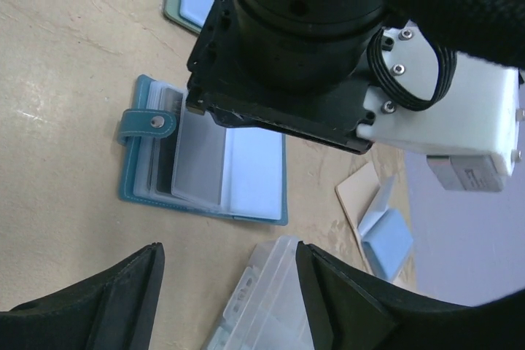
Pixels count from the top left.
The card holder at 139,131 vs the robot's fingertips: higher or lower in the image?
higher
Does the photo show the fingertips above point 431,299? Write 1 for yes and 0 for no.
1
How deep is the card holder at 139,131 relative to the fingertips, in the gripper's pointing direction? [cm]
9.7 cm
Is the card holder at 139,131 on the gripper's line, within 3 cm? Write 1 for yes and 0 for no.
0
